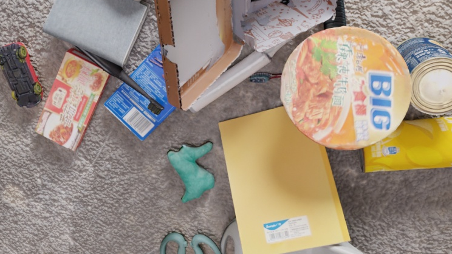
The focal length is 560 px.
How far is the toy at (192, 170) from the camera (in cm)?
87.2
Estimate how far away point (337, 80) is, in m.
0.665
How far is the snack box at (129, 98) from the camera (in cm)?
84.4
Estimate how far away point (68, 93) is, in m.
0.869
